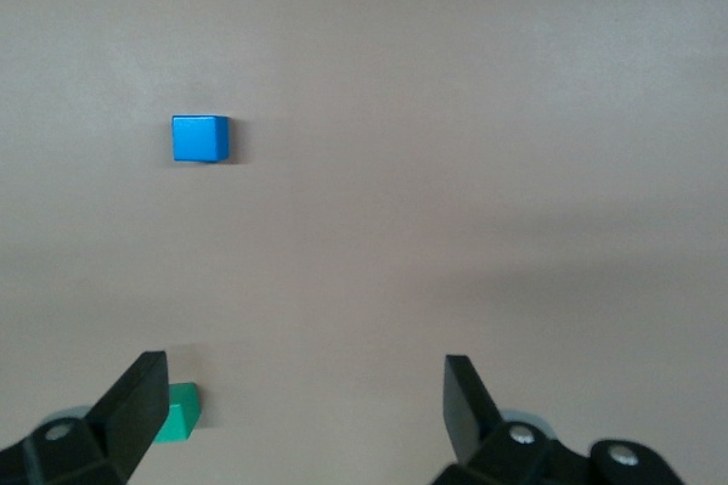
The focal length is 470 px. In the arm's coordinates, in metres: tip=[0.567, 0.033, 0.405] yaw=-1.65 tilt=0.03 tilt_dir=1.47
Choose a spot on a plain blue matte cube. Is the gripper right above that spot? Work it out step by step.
Plain blue matte cube: pixel (199, 137)
Where the gripper would land: (340, 205)
Gap right in the image ≈ -0.152 m
Gap up in the image ≈ 0.082 m
Image right, in the arm's axes = (cos(yaw), sin(yaw)) = (cos(-1.65), sin(-1.65)) = (-0.079, -0.997)
Image up, in the arm's axes = (-sin(yaw), cos(yaw)) = (0.997, -0.079)
Move = gap right × image right + gap up × image up = -0.152 × (-0.079, -0.997) + 0.082 × (0.997, -0.079) = (0.094, 0.145) m
Goal = tip + move = (0.567, 0.033) + (0.094, 0.145) = (0.661, 0.178) m
Length of the move = √(0.094² + 0.145²) = 0.173 m
Lined up (within 0.02 m)? 0.173 ≥ 0.02, so no
